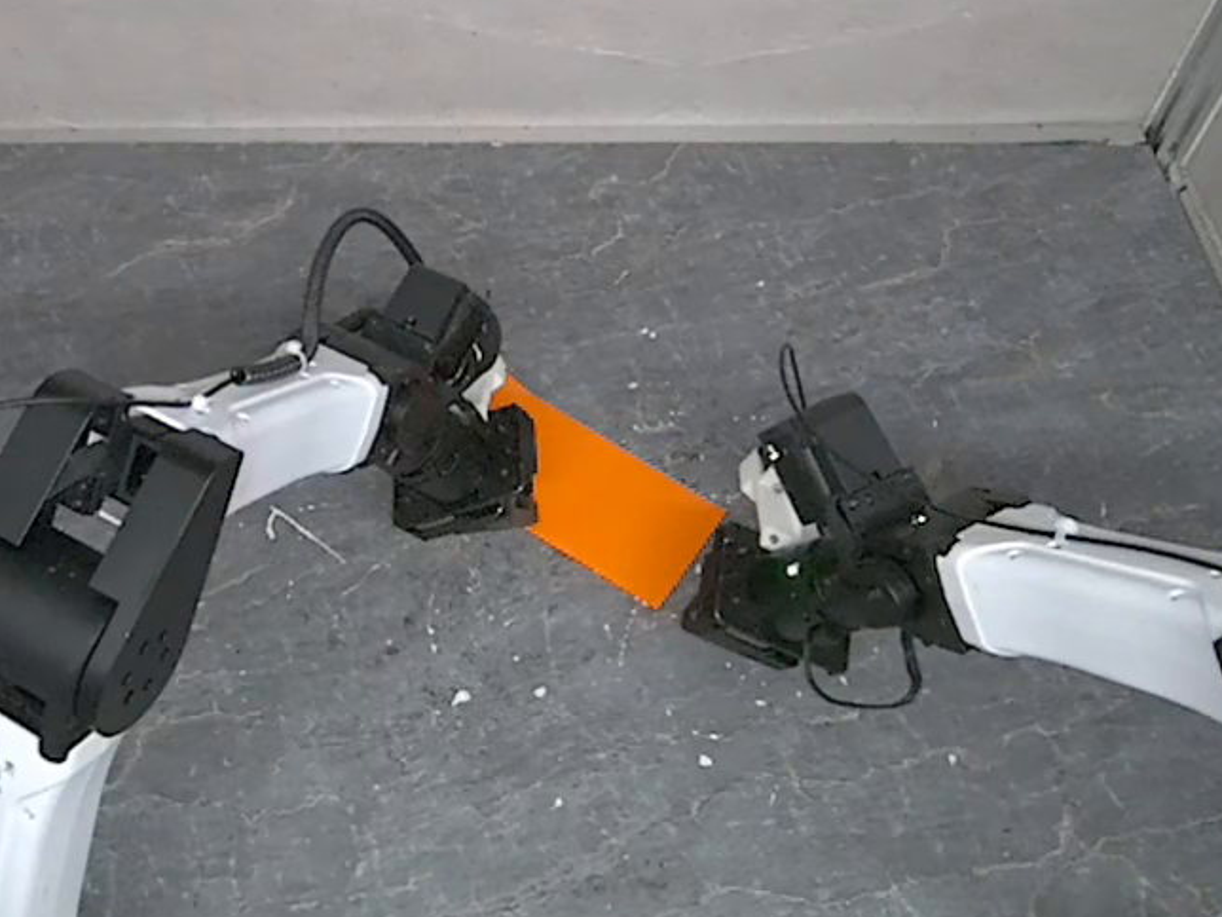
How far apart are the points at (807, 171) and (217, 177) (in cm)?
51.8
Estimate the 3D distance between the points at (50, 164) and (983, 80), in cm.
83.4
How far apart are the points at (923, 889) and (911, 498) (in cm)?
26.3
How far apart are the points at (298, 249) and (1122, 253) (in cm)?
69.0
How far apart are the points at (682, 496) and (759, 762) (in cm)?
19.7
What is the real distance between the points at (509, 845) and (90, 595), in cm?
41.1
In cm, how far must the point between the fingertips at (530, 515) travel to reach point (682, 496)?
11.4
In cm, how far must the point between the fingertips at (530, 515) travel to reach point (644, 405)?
13.2
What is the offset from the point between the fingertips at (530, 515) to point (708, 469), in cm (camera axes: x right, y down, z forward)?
13.3, -2.8, 2.7
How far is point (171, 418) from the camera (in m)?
0.598
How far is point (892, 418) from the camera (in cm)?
105.1
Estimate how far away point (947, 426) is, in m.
1.047
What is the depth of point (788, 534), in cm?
85.9
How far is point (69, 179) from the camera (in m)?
1.213
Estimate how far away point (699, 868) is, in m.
0.839
